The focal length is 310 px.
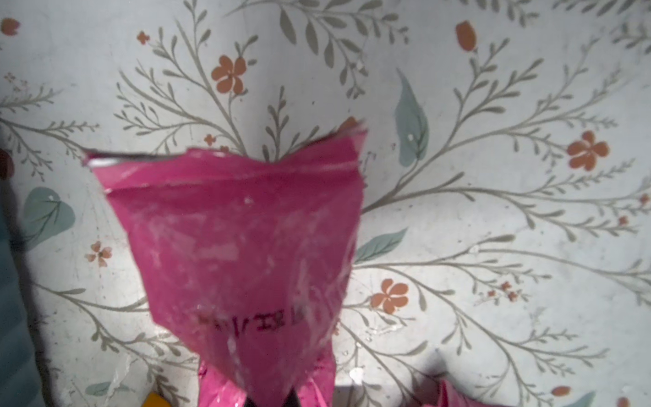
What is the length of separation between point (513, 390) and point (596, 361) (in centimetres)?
3.7

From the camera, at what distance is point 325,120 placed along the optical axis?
4.68 inches

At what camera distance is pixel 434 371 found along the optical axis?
148 mm

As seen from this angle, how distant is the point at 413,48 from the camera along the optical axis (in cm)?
12.0

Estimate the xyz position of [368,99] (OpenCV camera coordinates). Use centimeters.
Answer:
(1.4, -3.5, 12.0)

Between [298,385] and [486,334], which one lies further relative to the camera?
[486,334]

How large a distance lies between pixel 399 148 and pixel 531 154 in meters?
0.051

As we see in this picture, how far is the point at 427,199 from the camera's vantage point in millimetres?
131

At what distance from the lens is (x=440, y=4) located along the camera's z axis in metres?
0.118

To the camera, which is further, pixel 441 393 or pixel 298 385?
pixel 441 393

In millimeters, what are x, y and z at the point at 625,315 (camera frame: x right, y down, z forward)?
(128, 46, 155)

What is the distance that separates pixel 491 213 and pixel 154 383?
16.3cm

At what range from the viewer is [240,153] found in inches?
4.56

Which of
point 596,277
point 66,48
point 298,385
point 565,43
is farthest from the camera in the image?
point 596,277

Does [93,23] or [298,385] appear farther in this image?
[93,23]

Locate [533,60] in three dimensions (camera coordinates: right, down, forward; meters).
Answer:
(0.072, -0.047, 0.127)

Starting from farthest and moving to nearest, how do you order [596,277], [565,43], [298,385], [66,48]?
[596,277]
[565,43]
[66,48]
[298,385]

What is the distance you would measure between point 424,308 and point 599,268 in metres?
0.073

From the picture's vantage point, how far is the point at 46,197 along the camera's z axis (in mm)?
107

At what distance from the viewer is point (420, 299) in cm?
13.9

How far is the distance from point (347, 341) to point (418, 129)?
88mm

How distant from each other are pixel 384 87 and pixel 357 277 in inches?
2.77

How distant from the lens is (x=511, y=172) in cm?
13.4
